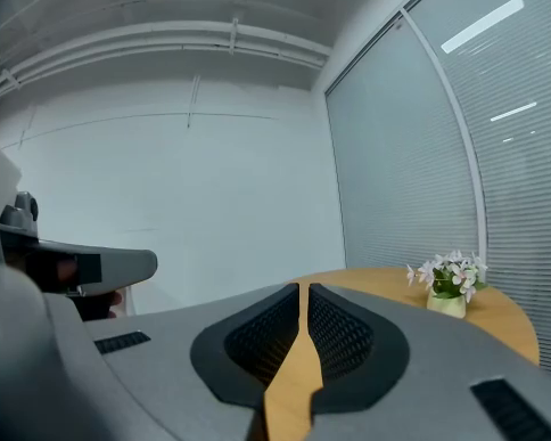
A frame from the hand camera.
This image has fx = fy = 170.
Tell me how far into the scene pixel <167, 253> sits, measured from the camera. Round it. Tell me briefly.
Pixel <167, 253> sits about 4 feet away.
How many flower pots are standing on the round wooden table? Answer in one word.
One
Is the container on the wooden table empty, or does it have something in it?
The container has something in it.
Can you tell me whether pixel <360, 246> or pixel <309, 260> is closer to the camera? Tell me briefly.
The closer one is pixel <360, 246>.
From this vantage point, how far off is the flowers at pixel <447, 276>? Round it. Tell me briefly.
Looks like 1 foot.
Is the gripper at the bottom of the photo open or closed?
Slightly open, nearly closed
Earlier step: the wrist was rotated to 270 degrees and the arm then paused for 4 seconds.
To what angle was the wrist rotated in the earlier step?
The wrist was rotated to 270 degrees.
